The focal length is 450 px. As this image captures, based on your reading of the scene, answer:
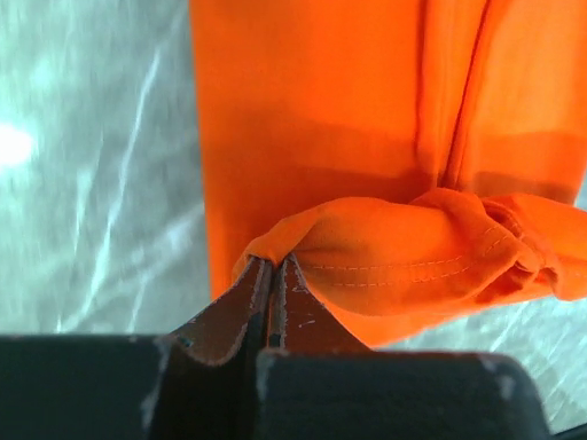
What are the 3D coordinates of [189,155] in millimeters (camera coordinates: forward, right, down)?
(178, -41, -26)

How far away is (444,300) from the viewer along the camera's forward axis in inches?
6.93

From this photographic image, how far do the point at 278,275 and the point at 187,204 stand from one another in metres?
0.08

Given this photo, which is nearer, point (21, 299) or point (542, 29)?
point (21, 299)

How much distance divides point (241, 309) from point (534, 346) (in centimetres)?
34.0

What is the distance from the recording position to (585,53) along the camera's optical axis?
22.0 centimetres

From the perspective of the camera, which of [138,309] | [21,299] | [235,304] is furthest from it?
[138,309]

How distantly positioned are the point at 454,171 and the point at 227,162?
0.372 ft

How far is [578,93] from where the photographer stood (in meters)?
0.23

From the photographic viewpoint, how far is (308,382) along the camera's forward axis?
3.2 cm

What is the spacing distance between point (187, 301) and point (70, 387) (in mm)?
183

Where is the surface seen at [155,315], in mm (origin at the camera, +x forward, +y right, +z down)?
(208, -64, 44)

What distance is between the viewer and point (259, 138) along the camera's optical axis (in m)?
0.18

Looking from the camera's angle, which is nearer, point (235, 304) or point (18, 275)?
point (235, 304)

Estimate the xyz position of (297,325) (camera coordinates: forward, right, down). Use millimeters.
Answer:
(86, 1, 20)

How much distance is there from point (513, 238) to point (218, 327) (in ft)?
0.46

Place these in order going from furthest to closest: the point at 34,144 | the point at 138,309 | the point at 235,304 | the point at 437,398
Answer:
1. the point at 138,309
2. the point at 34,144
3. the point at 235,304
4. the point at 437,398

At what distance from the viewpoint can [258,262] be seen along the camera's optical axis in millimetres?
130

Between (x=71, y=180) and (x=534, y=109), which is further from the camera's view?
(x=534, y=109)

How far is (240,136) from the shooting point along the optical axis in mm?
178

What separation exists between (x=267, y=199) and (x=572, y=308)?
0.945 feet

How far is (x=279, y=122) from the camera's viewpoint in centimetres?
18.1

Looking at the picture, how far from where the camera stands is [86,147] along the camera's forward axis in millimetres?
162
